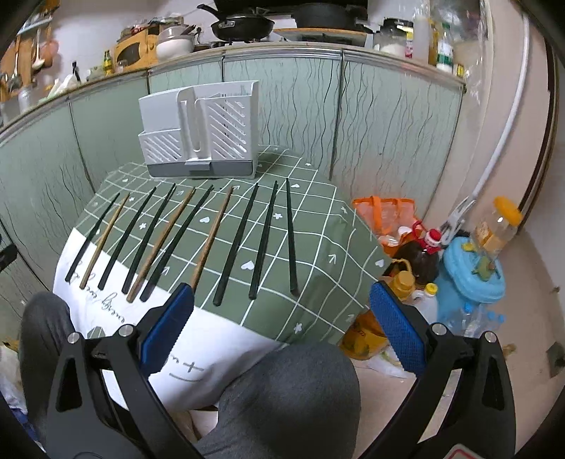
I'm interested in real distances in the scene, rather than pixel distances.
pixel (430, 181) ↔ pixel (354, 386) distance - 0.794 metres
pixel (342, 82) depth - 0.578 metres
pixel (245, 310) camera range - 0.209 metres
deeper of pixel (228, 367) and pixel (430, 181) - pixel (430, 181)
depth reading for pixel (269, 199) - 0.362 metres
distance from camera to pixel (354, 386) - 0.163 metres
